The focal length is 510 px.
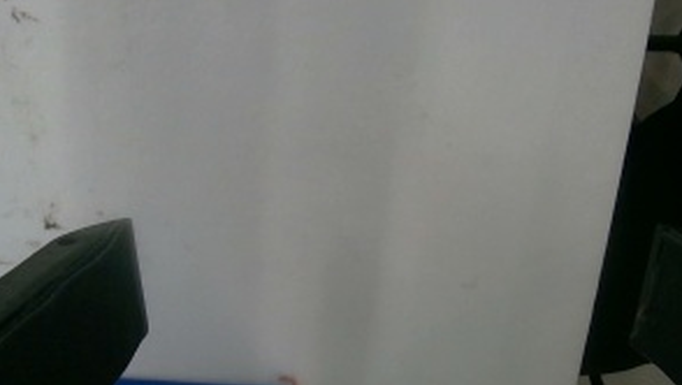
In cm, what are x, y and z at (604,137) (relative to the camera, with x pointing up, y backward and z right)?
(2.3, -21.9, 11.4)

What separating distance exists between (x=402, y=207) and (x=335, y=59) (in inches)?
2.78

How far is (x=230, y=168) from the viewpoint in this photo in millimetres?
224

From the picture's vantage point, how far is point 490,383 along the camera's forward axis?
24.8 cm

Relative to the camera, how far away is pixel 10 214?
0.230m

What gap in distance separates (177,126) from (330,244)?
85 mm

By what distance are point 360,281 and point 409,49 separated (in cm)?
10.5

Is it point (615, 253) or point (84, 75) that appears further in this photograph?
point (615, 253)

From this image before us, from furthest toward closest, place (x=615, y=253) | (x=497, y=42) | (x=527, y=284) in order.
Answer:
1. (x=615, y=253)
2. (x=527, y=284)
3. (x=497, y=42)

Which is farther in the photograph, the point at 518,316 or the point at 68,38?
the point at 518,316

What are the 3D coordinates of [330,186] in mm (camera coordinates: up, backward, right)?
(2, -225, -5)

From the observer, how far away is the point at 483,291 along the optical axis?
236mm

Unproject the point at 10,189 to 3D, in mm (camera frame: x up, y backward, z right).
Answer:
(1, -227, -150)

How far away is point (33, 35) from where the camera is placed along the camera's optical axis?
21.2 centimetres

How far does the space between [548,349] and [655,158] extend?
22.4cm

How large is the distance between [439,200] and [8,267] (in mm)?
205

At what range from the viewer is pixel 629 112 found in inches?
8.55

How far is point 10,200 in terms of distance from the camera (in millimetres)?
228

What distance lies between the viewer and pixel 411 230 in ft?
0.753

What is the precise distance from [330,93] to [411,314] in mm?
110

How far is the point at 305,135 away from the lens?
0.220 meters

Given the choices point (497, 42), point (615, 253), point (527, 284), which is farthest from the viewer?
point (615, 253)

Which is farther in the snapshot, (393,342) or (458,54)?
(393,342)
